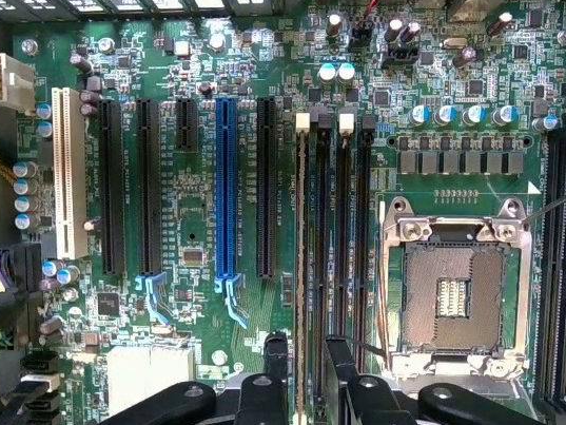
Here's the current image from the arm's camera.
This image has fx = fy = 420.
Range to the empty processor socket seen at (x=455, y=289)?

~21.2 centimeters.

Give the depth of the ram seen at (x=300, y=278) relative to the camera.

~21.3 centimeters.

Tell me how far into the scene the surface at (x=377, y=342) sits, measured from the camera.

~21.4 centimeters.

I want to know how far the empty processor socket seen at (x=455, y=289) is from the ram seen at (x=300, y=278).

~7.9 centimeters.

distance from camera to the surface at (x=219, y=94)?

~21.4 centimeters.

